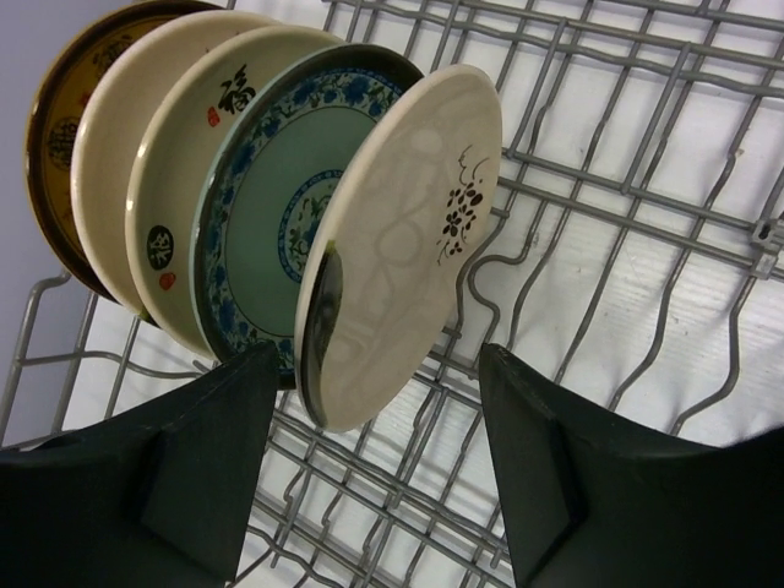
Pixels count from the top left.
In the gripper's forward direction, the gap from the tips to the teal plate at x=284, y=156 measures 72 millimetres.
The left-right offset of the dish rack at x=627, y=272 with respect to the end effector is 119 millimetres right.
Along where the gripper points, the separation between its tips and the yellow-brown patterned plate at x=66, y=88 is 97 millimetres.
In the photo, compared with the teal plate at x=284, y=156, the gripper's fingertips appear lower.
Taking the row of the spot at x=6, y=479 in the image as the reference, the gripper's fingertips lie above it.
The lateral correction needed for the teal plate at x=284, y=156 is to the left.
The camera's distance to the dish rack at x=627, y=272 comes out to 232 millimetres.
